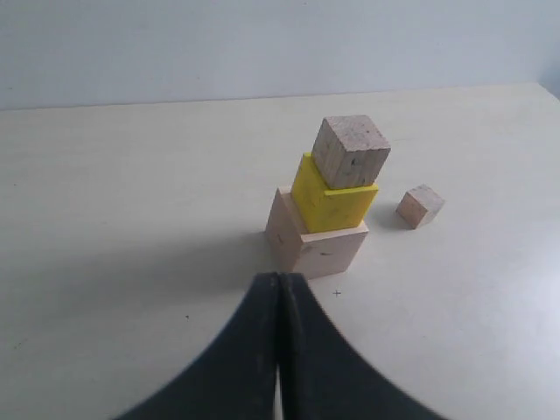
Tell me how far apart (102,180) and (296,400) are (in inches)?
20.74

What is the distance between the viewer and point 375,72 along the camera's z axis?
2.584ft

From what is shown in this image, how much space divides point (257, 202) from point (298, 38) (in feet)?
0.927

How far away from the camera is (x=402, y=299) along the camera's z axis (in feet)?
1.650

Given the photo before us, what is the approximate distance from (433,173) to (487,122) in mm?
233

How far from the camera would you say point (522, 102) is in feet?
2.967

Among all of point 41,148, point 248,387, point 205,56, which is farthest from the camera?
point 205,56

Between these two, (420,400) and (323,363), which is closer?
(323,363)

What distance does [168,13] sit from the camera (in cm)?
57.6

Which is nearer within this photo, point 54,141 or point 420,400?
point 420,400

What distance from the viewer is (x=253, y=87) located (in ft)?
2.351

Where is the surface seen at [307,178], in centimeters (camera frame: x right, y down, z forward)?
(2.9, -1.2, 43.2)

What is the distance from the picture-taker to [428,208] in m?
0.565

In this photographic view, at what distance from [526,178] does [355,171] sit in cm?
46.5

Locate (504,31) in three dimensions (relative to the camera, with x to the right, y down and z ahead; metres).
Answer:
(0.428, -0.300, 0.825)

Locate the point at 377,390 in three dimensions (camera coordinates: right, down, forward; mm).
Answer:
(15, 31, 66)

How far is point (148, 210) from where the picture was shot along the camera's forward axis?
52.3cm

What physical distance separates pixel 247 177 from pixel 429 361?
0.316m

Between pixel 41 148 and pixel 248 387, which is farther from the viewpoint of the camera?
pixel 41 148

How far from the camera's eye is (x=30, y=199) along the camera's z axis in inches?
19.79

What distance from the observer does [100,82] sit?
2.021 feet

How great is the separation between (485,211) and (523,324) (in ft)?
0.597

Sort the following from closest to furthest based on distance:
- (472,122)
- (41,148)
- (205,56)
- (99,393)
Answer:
(99,393)
(41,148)
(205,56)
(472,122)
